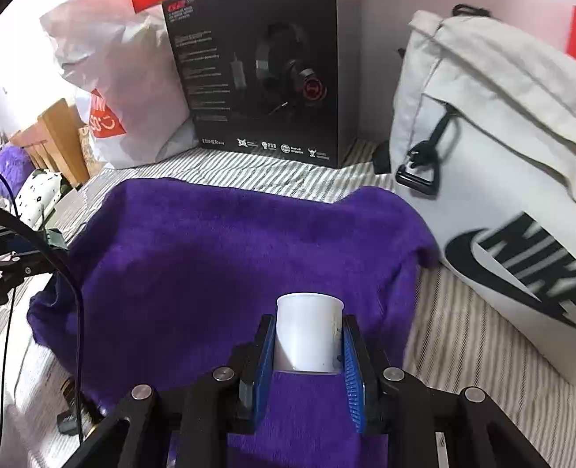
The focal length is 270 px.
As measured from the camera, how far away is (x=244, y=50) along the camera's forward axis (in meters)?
0.238

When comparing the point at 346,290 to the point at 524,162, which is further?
the point at 346,290

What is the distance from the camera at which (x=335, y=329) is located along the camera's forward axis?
100 mm

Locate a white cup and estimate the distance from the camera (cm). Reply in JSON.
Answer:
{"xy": [308, 332], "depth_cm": 9.8}

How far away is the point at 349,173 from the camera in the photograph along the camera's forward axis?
30.6 centimetres

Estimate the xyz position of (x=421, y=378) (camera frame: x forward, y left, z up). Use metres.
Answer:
(0.151, -0.091, -0.099)

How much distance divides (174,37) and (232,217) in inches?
9.59

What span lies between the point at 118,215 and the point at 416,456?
344 mm

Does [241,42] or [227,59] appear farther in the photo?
[227,59]

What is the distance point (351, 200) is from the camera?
22.1 cm

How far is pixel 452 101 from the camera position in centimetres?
13.9

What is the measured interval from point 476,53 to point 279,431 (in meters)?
0.271

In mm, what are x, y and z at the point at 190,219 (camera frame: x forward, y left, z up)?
(268, 101, 16)

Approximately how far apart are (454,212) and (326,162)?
0.585 ft

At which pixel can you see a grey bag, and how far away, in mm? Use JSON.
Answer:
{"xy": [523, 165], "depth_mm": 114}

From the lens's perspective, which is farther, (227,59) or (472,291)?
(227,59)

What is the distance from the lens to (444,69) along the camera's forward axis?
0.137m

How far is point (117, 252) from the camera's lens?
10.26 inches

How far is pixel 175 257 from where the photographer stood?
0.244 m
